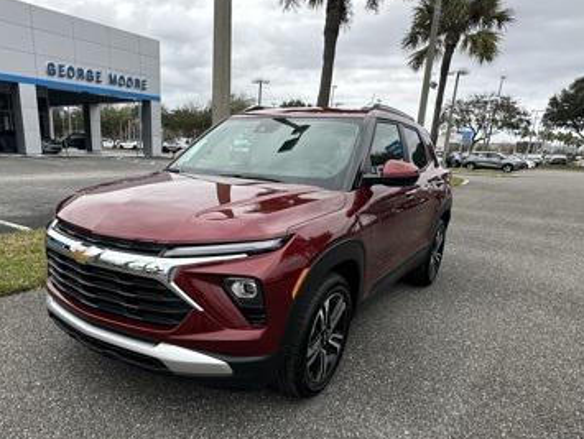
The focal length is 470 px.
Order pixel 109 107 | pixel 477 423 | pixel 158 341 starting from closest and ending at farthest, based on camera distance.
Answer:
pixel 158 341 → pixel 477 423 → pixel 109 107

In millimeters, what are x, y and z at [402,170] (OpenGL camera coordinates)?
(650, 280, -3024)

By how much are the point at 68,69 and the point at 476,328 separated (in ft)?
91.4

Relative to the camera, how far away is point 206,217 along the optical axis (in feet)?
7.43

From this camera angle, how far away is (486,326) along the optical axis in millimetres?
4237

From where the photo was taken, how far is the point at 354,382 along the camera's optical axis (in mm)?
2988

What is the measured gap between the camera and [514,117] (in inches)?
2859

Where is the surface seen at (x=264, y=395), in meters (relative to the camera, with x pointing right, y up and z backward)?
(-0.18, -1.07, -2.71)

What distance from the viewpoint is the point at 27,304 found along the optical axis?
3714 millimetres

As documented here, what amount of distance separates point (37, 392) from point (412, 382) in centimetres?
236

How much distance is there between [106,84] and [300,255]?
97.5 ft

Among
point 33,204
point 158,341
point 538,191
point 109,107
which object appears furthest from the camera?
point 109,107

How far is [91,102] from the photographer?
32.8 meters

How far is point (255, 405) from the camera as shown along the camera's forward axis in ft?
8.50

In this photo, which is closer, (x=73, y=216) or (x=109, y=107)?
(x=73, y=216)

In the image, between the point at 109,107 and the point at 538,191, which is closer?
the point at 538,191

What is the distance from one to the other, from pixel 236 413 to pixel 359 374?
0.98m

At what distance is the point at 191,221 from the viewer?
222cm

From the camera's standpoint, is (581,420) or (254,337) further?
(581,420)

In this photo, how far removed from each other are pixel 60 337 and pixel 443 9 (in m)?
23.6

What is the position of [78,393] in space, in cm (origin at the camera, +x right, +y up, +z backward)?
(-125, -102, -248)

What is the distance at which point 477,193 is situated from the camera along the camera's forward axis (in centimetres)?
1788

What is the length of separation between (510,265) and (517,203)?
9078mm
